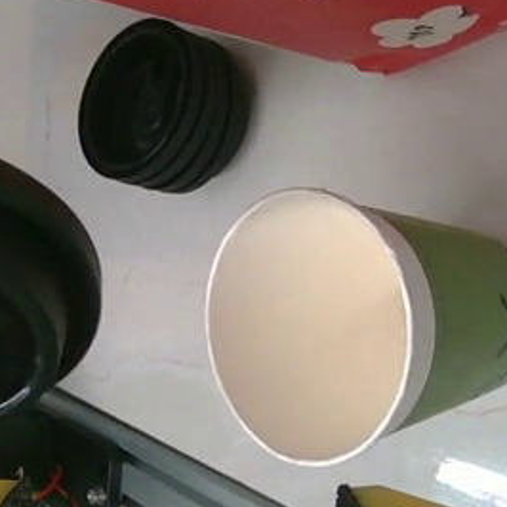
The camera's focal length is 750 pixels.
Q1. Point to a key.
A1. I can't answer that: there isn't a key in the photo.

Q2. Not the length, the width: how wide is the cup at x=445, y=321? In cm, please. Roughly is fine. Use a full sentence.
A2. The cup at x=445, y=321 is roughly 8 centimeters across.

